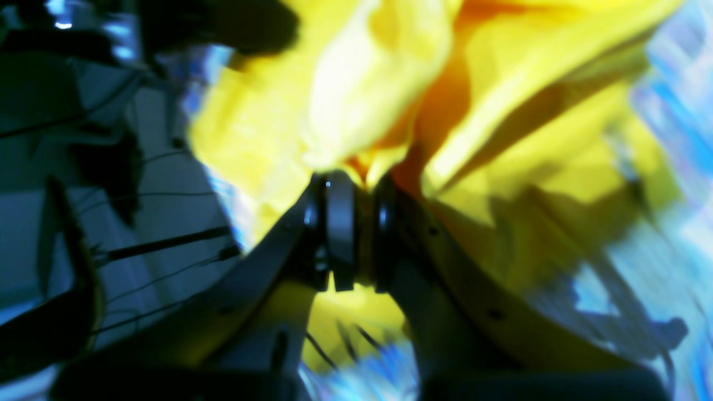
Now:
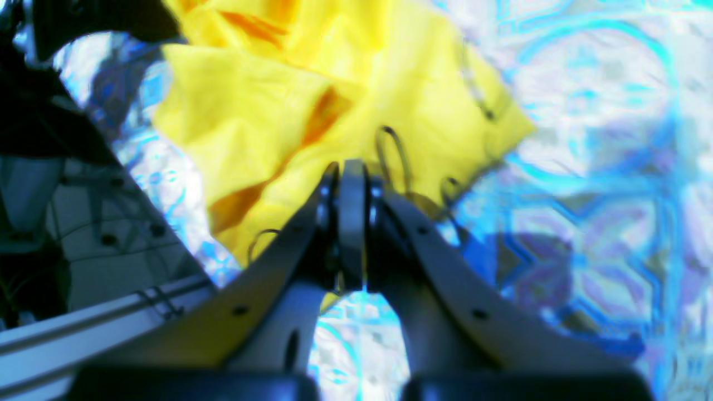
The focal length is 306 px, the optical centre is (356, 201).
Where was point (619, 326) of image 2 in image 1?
out of view
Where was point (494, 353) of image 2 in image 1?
on the gripper
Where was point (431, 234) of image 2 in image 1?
on the gripper
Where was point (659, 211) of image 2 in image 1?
out of view
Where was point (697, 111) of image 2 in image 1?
out of view
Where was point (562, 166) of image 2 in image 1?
out of view
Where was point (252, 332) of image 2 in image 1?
on the gripper
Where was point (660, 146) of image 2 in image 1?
out of view
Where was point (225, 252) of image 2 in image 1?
hidden
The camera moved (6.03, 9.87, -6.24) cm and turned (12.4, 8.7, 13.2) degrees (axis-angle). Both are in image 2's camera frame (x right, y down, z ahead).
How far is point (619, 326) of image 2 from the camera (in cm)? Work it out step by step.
Match in image 1: out of view, so can't triangulate
Depth by eye ≈ 16.5 cm
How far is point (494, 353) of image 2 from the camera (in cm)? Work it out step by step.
Match in image 1: it moves with the camera, so can't triangulate
Depth by eye ≈ 4.9 cm
